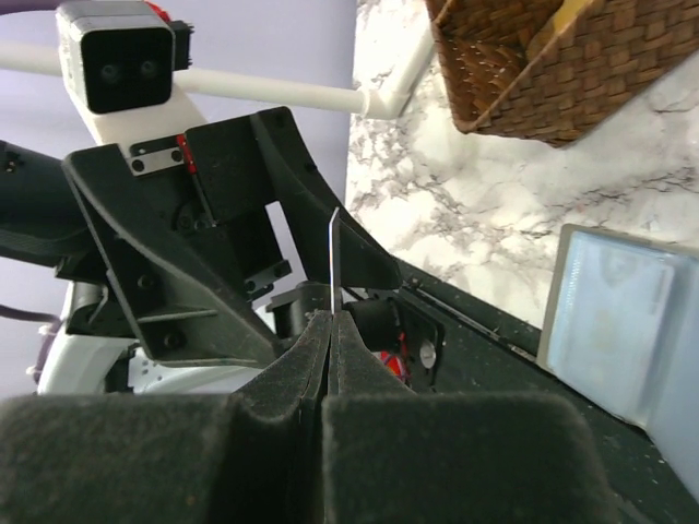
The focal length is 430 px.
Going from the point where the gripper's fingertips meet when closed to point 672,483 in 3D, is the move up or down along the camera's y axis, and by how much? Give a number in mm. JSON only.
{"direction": "down", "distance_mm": 98}

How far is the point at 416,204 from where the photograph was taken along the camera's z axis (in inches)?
19.14

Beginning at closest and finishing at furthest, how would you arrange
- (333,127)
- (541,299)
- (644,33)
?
(644,33), (541,299), (333,127)

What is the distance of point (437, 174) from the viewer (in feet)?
1.457

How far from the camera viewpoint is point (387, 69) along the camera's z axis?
0.553m

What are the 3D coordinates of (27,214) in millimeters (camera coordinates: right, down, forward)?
(-176, -27, 229)

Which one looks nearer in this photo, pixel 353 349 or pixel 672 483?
pixel 353 349

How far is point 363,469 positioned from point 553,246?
30.6cm

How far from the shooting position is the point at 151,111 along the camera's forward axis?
21.4 cm

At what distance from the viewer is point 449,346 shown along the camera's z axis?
429 mm

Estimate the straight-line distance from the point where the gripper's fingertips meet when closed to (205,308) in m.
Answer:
0.061

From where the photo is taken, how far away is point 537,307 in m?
0.314

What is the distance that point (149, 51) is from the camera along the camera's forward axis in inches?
7.69

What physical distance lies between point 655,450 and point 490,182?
22.1 cm

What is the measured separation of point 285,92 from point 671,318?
402 millimetres

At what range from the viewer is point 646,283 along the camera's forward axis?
0.738 ft

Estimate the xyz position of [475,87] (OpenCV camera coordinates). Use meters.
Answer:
(0.082, -0.118, 0.285)

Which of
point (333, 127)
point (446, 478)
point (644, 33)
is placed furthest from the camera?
point (333, 127)

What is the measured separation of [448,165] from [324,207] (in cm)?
24.7

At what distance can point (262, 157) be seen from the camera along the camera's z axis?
0.231 meters

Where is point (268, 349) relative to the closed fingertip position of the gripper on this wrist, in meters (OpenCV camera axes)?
(-0.025, 0.012, 0.010)

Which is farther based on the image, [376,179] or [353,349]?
[376,179]

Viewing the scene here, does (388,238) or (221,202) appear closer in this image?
(221,202)

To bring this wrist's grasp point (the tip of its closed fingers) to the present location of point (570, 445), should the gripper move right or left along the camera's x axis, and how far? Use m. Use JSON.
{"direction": "right", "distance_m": 0.022}

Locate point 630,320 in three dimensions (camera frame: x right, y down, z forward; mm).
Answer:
(154, 31, 234)

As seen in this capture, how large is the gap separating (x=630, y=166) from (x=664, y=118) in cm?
2.9

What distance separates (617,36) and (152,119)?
22.4cm
